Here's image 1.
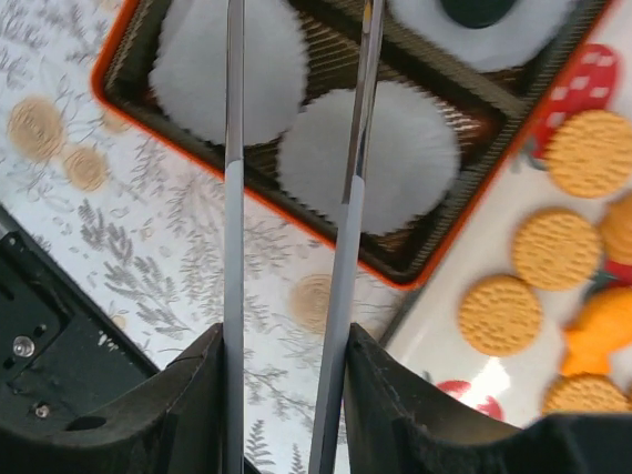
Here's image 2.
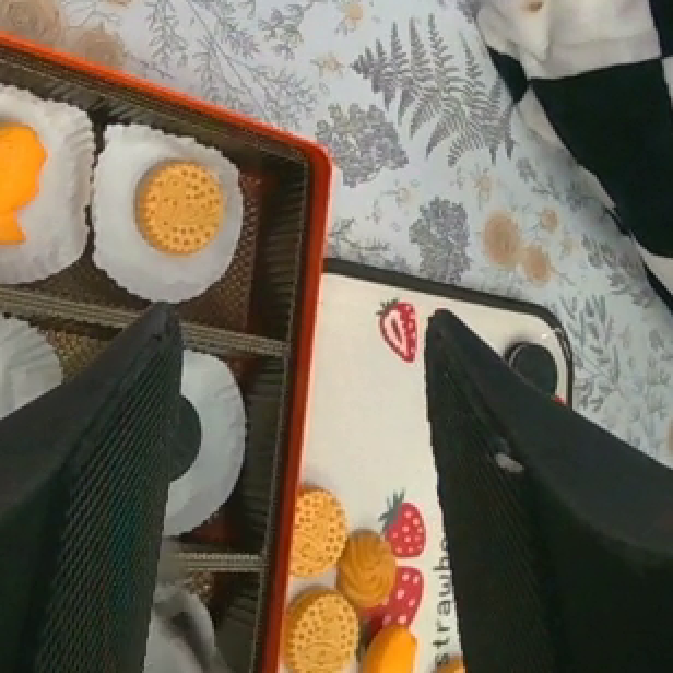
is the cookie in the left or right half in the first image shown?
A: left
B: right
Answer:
B: right
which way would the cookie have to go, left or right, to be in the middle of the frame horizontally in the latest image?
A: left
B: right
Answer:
B: right
